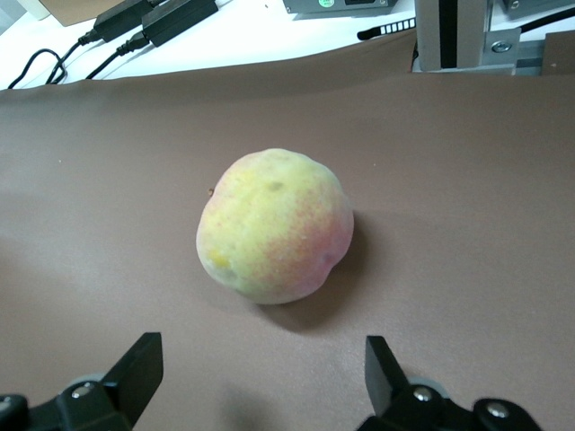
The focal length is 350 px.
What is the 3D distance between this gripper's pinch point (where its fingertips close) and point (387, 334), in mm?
60

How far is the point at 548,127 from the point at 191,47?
411 millimetres

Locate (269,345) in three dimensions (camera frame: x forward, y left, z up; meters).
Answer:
(0.191, 0.011, -0.071)

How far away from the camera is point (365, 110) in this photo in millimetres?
263

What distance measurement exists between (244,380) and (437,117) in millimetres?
206

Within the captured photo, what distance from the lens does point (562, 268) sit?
0.16 meters

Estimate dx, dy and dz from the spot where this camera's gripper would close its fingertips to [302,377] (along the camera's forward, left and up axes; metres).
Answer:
(0.012, -0.017, -0.022)

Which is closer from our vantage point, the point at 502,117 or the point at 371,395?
the point at 371,395

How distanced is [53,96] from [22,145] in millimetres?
103

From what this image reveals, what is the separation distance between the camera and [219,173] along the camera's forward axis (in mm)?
285

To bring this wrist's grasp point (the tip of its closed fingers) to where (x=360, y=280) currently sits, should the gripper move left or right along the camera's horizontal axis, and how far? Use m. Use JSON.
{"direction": "right", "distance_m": 0.050}

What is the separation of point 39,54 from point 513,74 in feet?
2.47

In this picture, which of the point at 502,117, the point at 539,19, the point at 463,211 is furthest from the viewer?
the point at 539,19

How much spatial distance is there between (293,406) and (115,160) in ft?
0.99

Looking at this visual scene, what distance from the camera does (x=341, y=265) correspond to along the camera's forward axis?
202 millimetres

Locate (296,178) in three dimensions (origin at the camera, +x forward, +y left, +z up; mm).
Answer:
(158, -3, 17)

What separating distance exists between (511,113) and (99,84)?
500mm

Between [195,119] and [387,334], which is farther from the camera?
[195,119]

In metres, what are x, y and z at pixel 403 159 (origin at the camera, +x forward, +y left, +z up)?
(0.227, -0.074, 0.038)

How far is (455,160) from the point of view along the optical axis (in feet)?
0.70

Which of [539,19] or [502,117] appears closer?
[502,117]

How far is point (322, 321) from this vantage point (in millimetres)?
188

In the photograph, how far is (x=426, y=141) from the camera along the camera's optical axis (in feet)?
0.75

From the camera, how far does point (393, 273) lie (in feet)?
0.62

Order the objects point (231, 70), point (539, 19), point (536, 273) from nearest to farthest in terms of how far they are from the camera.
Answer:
1. point (536, 273)
2. point (539, 19)
3. point (231, 70)

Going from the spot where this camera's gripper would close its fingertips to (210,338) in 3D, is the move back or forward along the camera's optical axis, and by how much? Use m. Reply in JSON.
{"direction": "forward", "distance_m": 0.043}

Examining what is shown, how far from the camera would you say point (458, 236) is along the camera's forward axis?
0.19 m
